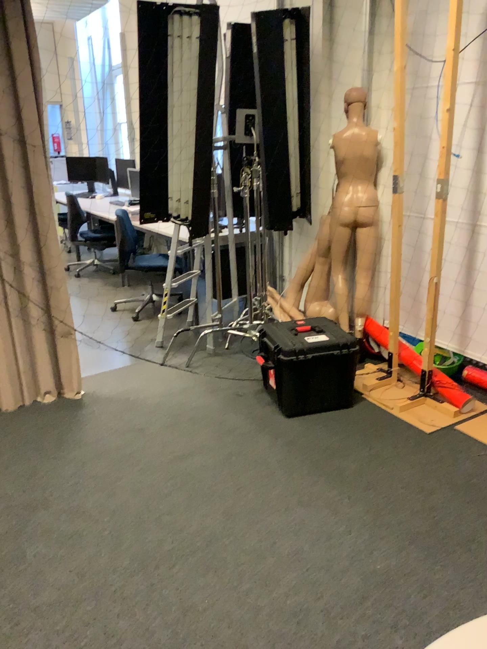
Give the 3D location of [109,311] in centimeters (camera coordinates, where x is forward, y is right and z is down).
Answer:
(472, -117, -5)

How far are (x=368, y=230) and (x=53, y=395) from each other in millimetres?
2218

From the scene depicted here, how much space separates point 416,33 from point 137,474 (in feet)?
9.51

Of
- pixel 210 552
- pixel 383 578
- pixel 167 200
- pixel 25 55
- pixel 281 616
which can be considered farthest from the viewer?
pixel 167 200

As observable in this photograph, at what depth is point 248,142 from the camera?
3936 mm

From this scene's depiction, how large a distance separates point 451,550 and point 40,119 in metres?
2.79

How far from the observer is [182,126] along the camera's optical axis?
3418mm

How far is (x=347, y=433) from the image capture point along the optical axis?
283 cm

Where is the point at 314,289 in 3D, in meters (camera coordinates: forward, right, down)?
(3.99, 0.53, -0.21)

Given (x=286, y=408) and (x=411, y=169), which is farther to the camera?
(x=411, y=169)

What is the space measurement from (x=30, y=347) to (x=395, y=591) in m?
2.34

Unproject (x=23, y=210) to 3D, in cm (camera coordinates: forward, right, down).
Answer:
(294, -120, -58)

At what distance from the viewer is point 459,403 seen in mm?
2977

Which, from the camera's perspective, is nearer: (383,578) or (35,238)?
(383,578)

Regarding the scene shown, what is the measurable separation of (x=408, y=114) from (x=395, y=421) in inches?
72.3

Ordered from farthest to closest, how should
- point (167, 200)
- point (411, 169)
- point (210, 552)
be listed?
point (167, 200) > point (411, 169) > point (210, 552)

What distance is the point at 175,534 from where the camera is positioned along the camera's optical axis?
6.98 feet

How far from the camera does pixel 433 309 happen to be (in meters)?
3.02

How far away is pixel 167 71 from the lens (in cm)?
329

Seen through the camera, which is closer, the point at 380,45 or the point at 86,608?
the point at 86,608

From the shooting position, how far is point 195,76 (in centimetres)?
321

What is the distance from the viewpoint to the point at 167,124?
134 inches

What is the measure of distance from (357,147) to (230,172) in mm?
1022
